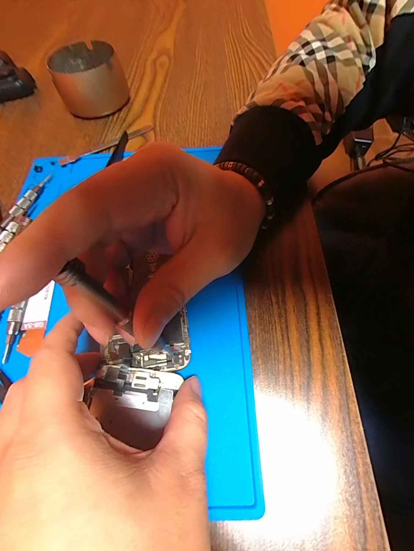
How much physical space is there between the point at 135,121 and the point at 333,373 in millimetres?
360

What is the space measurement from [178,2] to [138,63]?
225 millimetres

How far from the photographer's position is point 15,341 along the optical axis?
7.41 inches

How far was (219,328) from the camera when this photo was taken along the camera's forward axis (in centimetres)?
18.6

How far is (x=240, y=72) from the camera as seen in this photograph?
354 mm

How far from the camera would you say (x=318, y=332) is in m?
0.18

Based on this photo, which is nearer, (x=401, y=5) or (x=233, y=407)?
(x=233, y=407)

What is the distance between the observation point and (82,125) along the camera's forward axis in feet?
1.03

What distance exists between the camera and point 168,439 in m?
0.12

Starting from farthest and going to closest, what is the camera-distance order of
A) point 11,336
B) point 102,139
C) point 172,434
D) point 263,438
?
1. point 102,139
2. point 11,336
3. point 263,438
4. point 172,434

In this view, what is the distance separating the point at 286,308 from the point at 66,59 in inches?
16.49

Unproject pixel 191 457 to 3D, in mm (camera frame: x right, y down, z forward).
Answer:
(-7, 85, 112)

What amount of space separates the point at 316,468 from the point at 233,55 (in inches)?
20.30

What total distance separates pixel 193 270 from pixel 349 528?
171 millimetres

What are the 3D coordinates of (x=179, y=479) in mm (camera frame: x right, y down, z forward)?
(-12, 86, 101)

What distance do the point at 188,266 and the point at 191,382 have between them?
0.08 m

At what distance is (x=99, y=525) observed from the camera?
7.7 cm

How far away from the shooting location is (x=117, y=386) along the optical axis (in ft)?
0.53

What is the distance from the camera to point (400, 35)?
20.5 centimetres

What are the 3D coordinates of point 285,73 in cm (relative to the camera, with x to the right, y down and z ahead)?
(6.9, -17.8, 21.0)

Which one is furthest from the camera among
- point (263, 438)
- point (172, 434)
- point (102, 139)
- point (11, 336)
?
point (102, 139)

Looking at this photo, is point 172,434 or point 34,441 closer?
point 34,441

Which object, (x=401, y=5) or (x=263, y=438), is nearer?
(x=263, y=438)
